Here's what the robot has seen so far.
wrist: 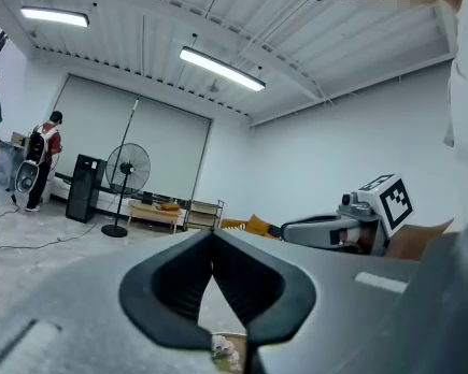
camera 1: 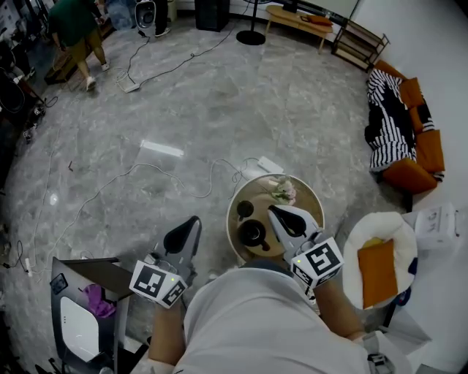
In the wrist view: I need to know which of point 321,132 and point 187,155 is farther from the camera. My answer is point 187,155.
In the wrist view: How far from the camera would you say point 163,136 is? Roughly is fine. Maybe 3.2 meters.
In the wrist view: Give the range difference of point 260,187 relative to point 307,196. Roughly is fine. Estimated 1.0 meters.
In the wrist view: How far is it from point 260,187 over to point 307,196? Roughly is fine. 1.1 meters or so.
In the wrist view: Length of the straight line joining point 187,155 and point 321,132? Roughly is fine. About 2.7 meters.
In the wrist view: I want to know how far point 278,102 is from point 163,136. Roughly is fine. Roughly 2.5 meters.
